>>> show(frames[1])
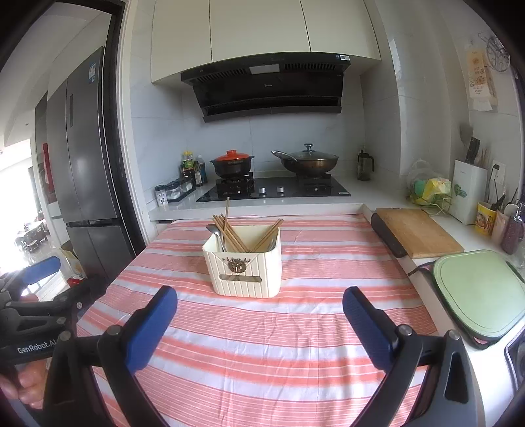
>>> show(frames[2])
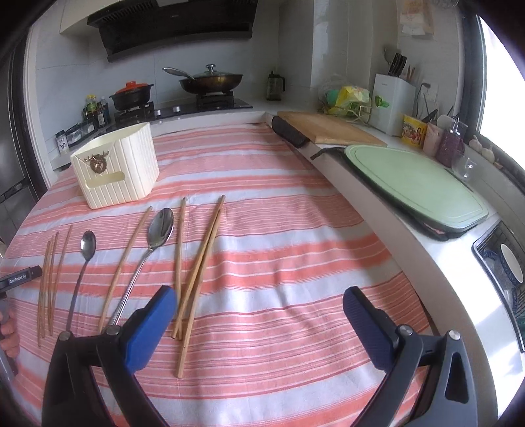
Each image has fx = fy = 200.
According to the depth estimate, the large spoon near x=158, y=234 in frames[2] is 25.6 centimetres from the camera.
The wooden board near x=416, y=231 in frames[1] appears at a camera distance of 47.9 centimetres.
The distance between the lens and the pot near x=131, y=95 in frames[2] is 67.6 centimetres.
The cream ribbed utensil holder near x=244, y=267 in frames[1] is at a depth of 41.1 centimetres.
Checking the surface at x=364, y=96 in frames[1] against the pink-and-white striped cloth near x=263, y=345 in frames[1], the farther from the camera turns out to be the surface at x=364, y=96 in frames[1].
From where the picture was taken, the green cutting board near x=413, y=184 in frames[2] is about 26.1 centimetres away.
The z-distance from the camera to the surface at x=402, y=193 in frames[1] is 80.0 centimetres.
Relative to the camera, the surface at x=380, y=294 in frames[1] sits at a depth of 39.4 centimetres.
